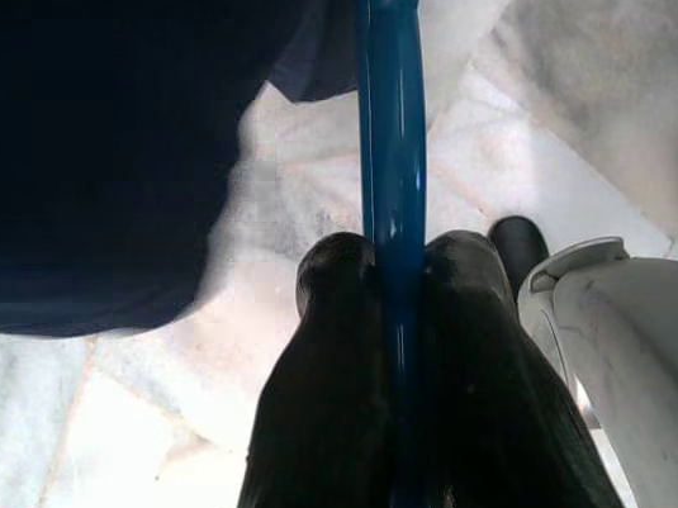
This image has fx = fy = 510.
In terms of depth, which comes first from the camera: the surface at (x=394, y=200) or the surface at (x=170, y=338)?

The surface at (x=394, y=200).

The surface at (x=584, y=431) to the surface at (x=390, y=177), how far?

About 4.7 cm.

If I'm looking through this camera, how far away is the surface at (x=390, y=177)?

About 8.5 cm.

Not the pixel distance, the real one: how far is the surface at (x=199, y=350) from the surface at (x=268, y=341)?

About 9.3 cm.

